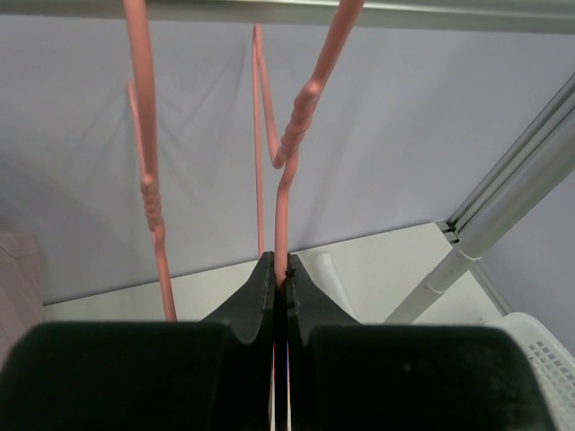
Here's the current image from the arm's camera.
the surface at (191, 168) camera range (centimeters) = 40.4
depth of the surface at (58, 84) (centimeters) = 28.1
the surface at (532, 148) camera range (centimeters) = 60.8
